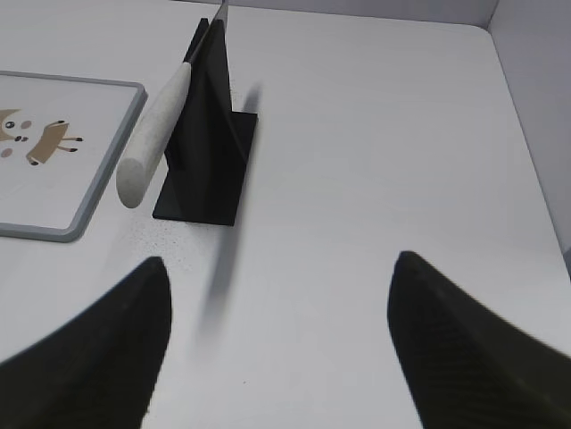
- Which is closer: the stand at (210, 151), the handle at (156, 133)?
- The handle.
